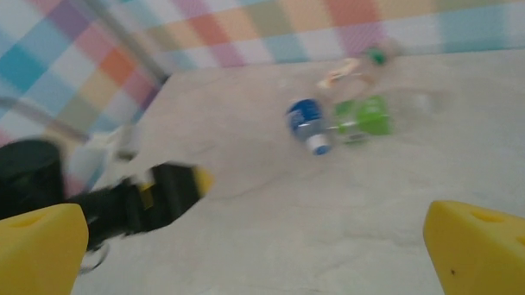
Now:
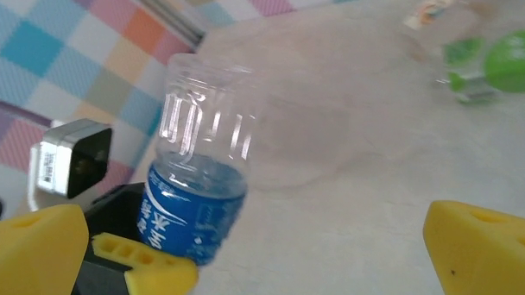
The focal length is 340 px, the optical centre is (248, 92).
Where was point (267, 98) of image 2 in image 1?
[217, 130]
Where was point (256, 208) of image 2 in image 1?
[199, 214]
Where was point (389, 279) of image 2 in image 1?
[290, 257]
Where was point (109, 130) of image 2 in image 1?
moved
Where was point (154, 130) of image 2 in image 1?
hidden
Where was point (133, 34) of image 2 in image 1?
[107, 68]
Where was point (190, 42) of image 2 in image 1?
[156, 81]
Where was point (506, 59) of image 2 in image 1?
[371, 111]
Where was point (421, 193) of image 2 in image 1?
[318, 199]
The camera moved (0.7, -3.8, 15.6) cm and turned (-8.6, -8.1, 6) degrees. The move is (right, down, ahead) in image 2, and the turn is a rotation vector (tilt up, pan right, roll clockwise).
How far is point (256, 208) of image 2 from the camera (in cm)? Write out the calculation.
Match in image 1: (199, 214)
Lens distortion: small
With the camera's turn undone = (199, 214) rotated by (8.6, 8.1, -6) degrees = (258, 160)
Parallax in y = 160 - 208 = -48 px
Pixels from centre = 160 - 92 = 68 px
Depth = (focal length * move down - pixels from centre * move ahead) / parallax = (340 * (-3.8) - 68 * 15.6) / (-48) = (-1292 - 1060.8) / (-48) = -2352.8 / (-48) = 49.0 cm
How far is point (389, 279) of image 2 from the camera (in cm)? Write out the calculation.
Match in image 1: (290, 257)
Lens distortion: small
With the camera's turn undone = (290, 257) rotated by (8.6, 8.1, -6) degrees = (350, 194)
Parallax in y = 194 - 279 = -85 px
Pixels from centre = 194 - 92 = 102 px
Depth = (focal length * move down - pixels from centre * move ahead) / parallax = (340 * (-3.8) - 102 * 15.6) / (-85) = (-1292 - 1591.2) / (-85) = -2883.2 / (-85) = 33.9 cm
